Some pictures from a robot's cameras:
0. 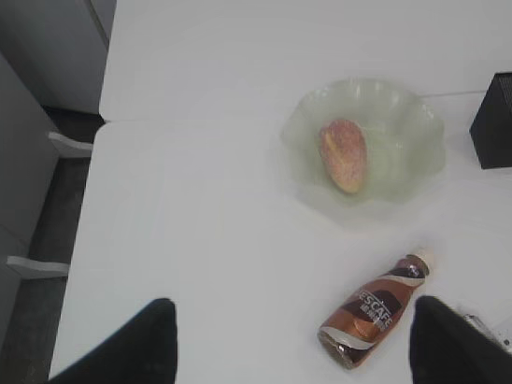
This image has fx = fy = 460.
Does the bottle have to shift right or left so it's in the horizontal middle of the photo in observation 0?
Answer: left
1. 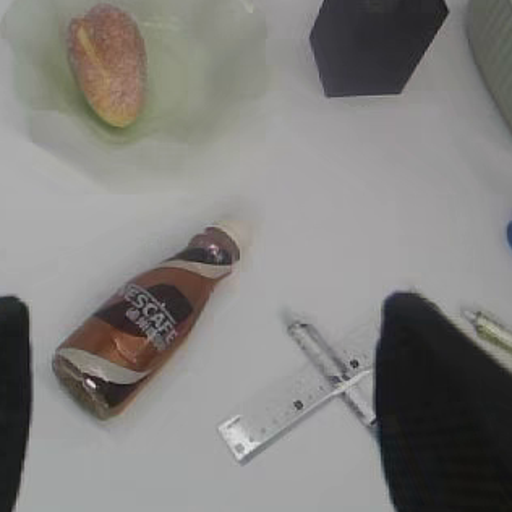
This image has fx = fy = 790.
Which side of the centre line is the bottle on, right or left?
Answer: left
